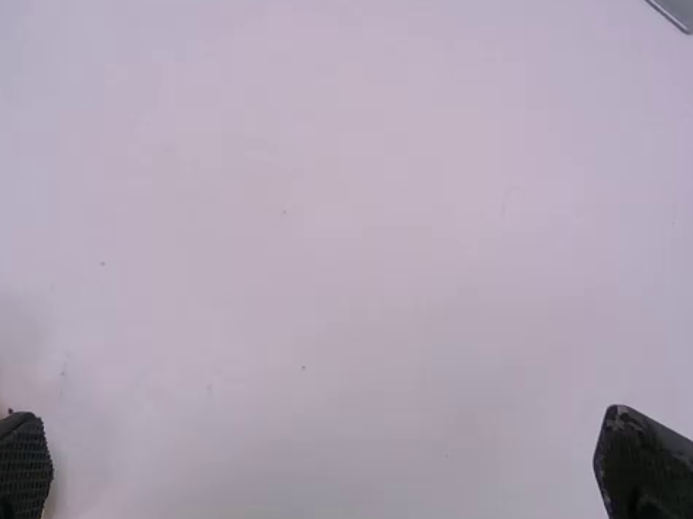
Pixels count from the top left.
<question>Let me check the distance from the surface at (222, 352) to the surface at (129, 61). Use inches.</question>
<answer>Approximately 5.7 inches</answer>
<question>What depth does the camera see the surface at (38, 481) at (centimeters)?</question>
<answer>Approximately 9.2 centimeters</answer>
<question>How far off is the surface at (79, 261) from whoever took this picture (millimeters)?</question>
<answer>Approximately 226 millimeters</answer>
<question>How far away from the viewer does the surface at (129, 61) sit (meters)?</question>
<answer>Approximately 0.260 meters</answer>
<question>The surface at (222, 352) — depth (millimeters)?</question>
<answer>Approximately 223 millimeters</answer>
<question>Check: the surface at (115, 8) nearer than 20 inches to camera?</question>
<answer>Yes</answer>
